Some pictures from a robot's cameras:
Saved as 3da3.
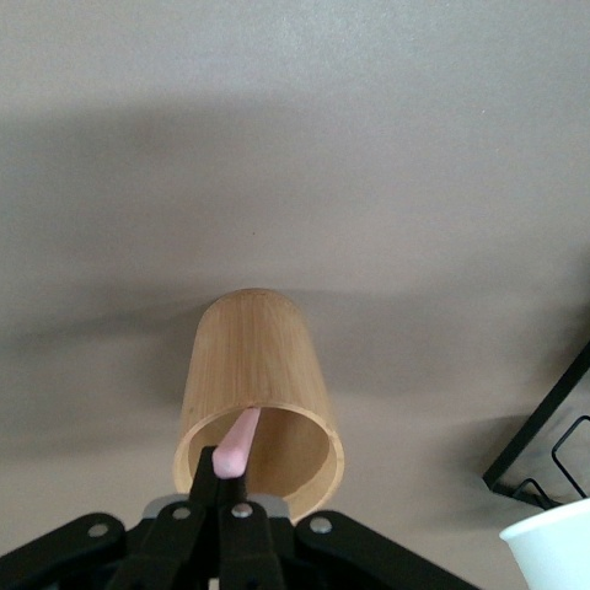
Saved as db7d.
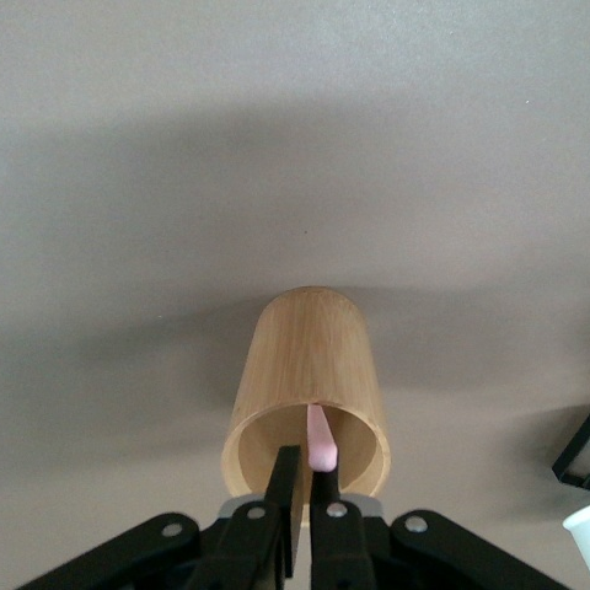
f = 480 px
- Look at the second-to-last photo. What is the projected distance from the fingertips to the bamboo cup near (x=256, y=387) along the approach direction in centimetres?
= 6
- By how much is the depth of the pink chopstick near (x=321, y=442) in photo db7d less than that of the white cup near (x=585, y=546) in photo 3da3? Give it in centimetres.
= 12
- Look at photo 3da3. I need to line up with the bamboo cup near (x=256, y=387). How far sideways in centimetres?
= 1 right
